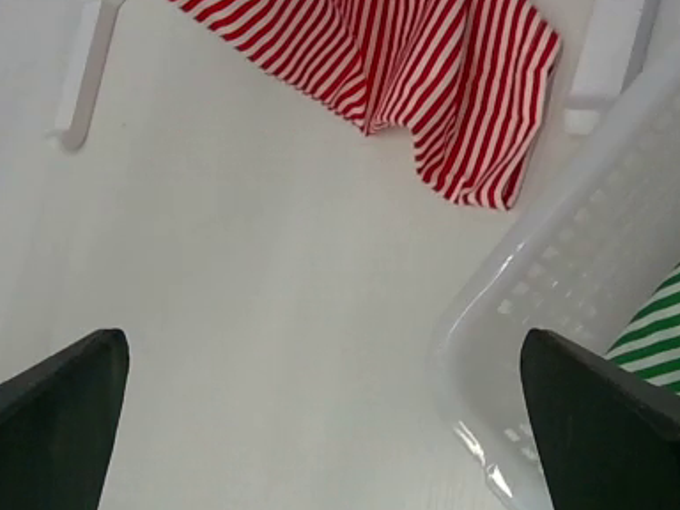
pixel of the basket:
(537, 278)
